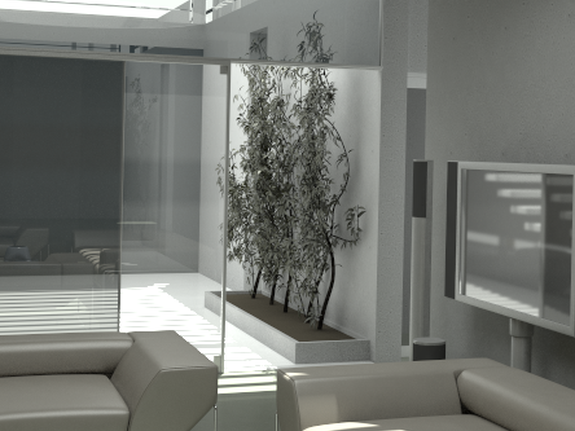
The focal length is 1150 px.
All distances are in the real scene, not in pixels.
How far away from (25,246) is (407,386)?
343 centimetres

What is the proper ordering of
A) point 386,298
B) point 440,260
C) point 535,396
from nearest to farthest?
point 535,396 < point 440,260 < point 386,298

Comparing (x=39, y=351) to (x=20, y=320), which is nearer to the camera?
(x=39, y=351)

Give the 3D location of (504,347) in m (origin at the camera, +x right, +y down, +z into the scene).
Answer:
(1.19, 0.73, 6.28)

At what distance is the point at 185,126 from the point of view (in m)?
7.72

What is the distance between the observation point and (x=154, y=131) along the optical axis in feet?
25.1

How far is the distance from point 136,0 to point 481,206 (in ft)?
9.51

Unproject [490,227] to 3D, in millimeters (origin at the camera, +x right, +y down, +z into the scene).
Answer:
(1057, 63, 5941)

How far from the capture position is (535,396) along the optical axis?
14.4 feet

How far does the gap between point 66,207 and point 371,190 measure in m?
2.16

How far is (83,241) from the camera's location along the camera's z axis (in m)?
7.59

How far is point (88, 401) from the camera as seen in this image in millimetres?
5043

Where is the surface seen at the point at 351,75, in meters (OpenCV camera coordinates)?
(0.49, -1.07, 8.74)

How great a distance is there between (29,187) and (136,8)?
1.35 meters

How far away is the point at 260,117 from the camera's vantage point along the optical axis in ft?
33.8

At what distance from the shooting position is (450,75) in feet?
22.9

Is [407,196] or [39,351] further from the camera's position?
[407,196]

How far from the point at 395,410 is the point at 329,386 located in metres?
0.30

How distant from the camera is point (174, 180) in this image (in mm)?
7723

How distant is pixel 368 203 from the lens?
27.5 ft

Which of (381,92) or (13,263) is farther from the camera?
(381,92)

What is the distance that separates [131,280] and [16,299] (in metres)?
0.72

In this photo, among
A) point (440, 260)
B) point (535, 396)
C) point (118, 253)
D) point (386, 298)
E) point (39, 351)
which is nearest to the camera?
point (535, 396)
